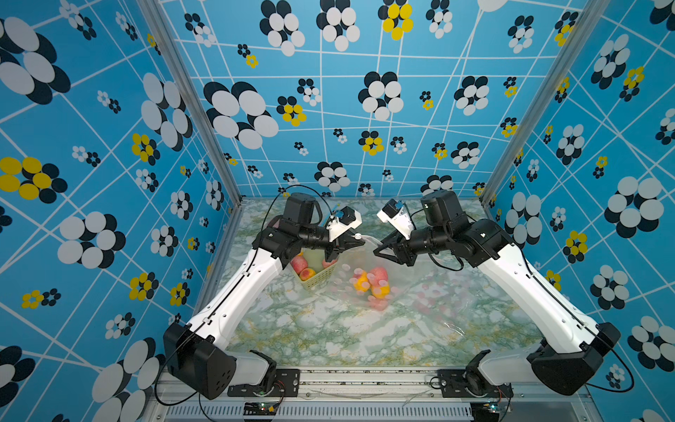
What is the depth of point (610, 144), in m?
0.684
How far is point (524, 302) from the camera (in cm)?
43.4
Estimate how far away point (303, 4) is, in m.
0.714
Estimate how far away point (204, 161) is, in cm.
100.7
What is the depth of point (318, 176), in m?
1.181
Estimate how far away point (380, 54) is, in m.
0.812
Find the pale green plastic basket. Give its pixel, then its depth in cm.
(315, 258), 100.2 cm
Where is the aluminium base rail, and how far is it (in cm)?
(326, 395), 73.9 cm
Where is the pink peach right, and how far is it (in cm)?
(379, 273), 77.9 cm
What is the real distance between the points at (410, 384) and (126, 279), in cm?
81.6
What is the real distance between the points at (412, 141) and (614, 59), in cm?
57.7
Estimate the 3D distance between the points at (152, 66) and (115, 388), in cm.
85.7
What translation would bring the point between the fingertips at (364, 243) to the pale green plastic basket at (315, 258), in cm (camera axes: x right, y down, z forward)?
-16.4, 8.6, 32.4
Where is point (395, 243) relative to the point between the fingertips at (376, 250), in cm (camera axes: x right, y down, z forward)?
3.4, -2.4, -8.2
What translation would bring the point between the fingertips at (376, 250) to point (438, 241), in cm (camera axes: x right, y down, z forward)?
11.7, -3.1, -11.8
